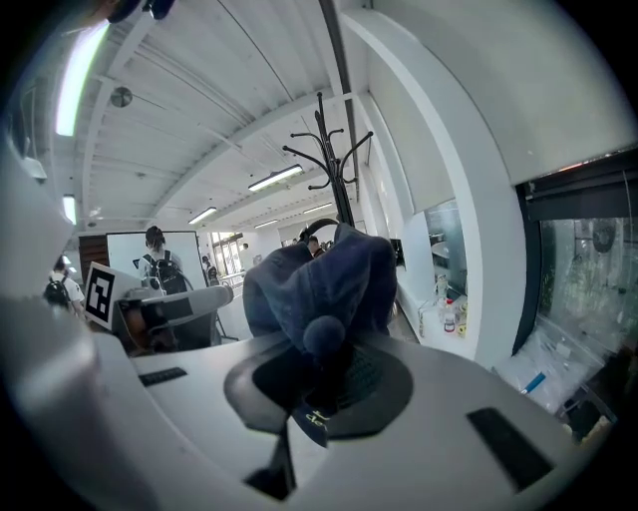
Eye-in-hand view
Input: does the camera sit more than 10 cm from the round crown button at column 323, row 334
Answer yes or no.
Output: No.
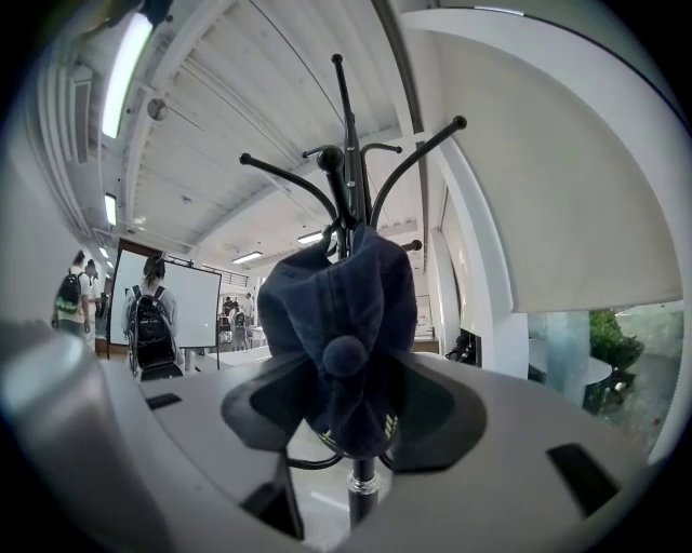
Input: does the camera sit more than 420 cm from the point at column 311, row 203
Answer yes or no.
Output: No.
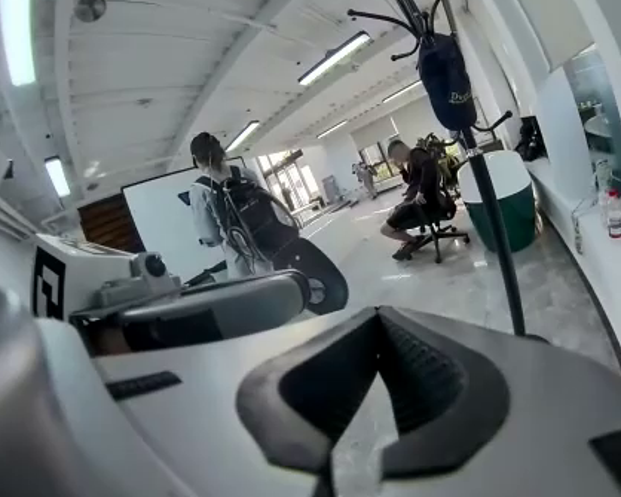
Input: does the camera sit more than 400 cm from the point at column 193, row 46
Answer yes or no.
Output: No.
